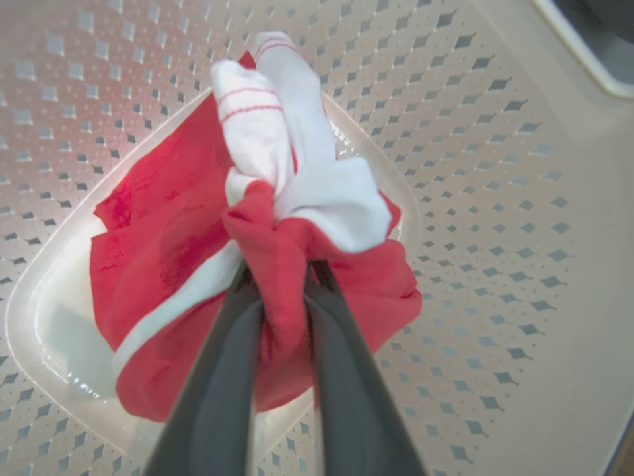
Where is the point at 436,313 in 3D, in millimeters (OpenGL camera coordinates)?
(79, -50, -227)

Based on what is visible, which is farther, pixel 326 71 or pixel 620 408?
pixel 326 71

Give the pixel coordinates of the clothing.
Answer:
[164,264]

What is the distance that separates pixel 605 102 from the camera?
5.52 inches

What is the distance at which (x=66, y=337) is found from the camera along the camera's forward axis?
16.2 centimetres

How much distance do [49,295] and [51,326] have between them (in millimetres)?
18

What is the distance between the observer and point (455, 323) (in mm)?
212

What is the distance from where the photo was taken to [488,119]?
17.7cm

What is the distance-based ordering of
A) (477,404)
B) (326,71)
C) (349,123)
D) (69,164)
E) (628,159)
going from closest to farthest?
(69,164)
(628,159)
(477,404)
(326,71)
(349,123)

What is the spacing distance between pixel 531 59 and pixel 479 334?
0.142 metres

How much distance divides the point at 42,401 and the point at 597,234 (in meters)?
0.283

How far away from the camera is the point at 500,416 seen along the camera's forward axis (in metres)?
0.161

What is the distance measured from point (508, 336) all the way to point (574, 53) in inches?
5.31

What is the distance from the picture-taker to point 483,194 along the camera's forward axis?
0.212m

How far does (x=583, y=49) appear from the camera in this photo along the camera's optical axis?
0.131 m

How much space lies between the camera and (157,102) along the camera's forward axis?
0.457 ft

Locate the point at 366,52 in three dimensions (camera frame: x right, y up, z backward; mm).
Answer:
(28, 104, -180)

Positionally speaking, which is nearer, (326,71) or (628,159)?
(628,159)
